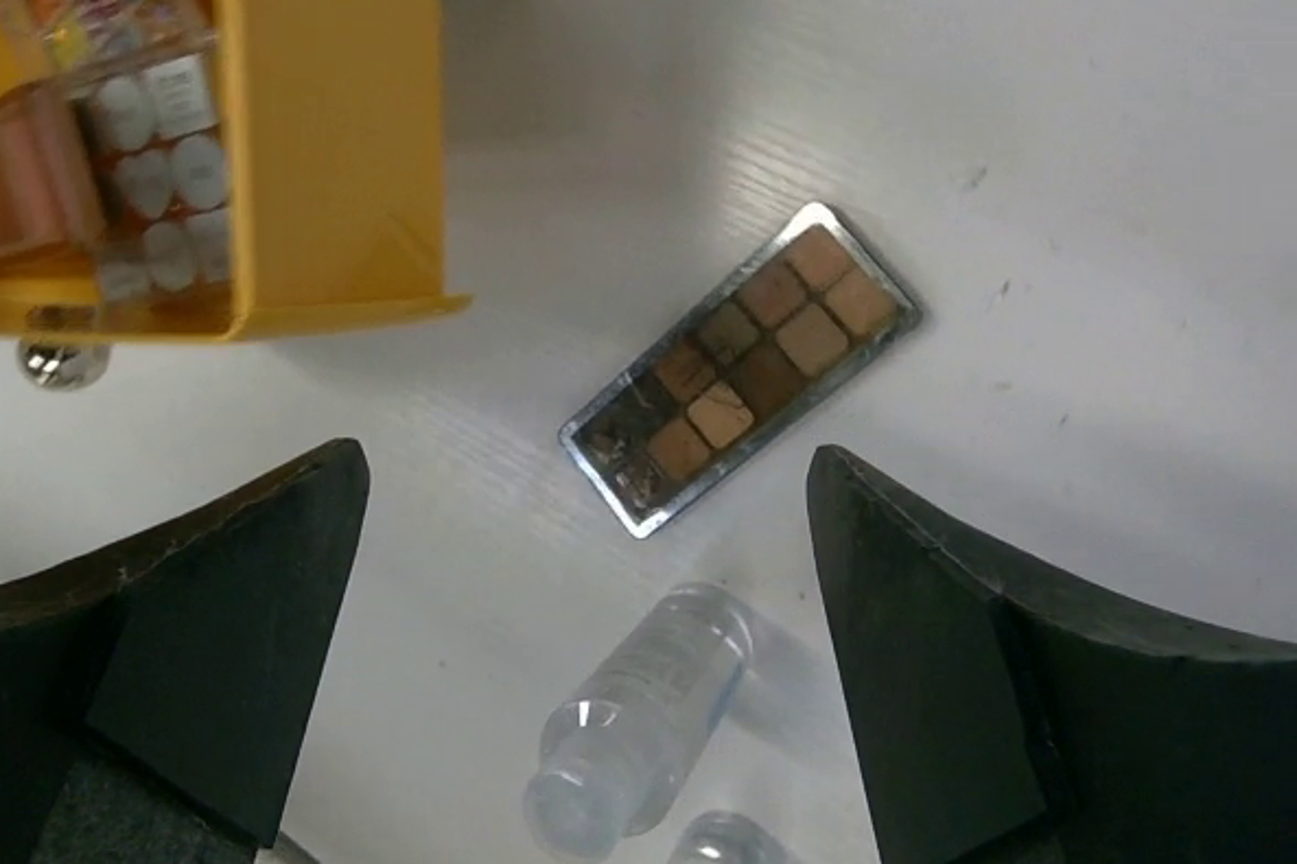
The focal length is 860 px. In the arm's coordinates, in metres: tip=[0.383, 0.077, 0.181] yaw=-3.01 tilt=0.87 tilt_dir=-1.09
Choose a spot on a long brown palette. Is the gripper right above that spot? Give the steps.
Long brown palette: pixel (749, 366)
Spot straight below the gripper: (776, 380)
Offset right in the image: about -0.010 m
Offset up in the image: about 0.004 m
Image right, in the arm's axes = (cos(yaw), sin(yaw)) = (cos(-3.01), sin(-3.01)) = (-0.991, -0.131)
Image up, in the arm's axes = (-sin(yaw), cos(yaw)) = (0.131, -0.991)
Move = offset right * image right + offset up * image up = -0.010 * (-0.991, -0.131) + 0.004 * (0.131, -0.991) = (0.010, -0.003) m
Goal = tip + move = (0.383, 0.077) + (0.010, -0.003) = (0.393, 0.074) m
Length of the move = sqrt(0.010^2 + (-0.003)^2) = 0.010 m
Lined up (within 0.02 m)? 0.010 < 0.02, so yes
